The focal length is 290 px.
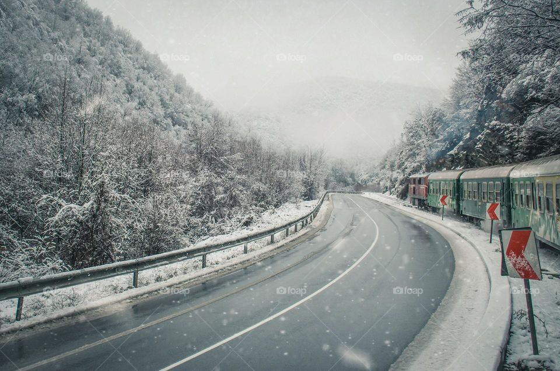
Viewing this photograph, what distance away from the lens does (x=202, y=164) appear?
2564 cm

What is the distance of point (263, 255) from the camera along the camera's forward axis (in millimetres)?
12094

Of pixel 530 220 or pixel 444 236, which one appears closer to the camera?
pixel 530 220

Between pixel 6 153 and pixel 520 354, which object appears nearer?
pixel 520 354

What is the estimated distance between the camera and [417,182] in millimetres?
34688

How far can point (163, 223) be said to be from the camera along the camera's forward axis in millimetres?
14156

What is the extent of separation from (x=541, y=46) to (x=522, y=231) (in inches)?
204

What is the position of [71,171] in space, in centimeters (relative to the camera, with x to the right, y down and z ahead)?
(-801, -55, 1095)

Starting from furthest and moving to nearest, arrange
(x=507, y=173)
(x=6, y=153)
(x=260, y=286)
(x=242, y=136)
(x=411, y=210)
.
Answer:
1. (x=242, y=136)
2. (x=411, y=210)
3. (x=6, y=153)
4. (x=507, y=173)
5. (x=260, y=286)

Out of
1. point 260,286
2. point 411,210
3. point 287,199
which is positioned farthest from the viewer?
point 287,199

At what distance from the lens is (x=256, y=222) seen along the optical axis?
23.2 meters

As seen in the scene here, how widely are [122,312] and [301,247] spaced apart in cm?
892

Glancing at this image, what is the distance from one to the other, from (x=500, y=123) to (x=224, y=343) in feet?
95.0

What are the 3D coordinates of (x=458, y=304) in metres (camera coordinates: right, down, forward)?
(4.20, 2.80, 6.71)

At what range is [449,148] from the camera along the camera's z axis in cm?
4062

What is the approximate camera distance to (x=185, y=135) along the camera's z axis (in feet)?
102

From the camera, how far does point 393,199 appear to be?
1825 inches

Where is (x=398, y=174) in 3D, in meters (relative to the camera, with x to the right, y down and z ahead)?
(24.52, -2.36, 59.16)

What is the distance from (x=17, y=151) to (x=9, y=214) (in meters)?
9.90

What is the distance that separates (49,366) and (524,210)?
17.1 m

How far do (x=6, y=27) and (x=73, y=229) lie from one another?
85179mm

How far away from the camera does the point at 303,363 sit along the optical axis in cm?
442

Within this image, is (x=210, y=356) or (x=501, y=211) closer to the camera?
(x=210, y=356)
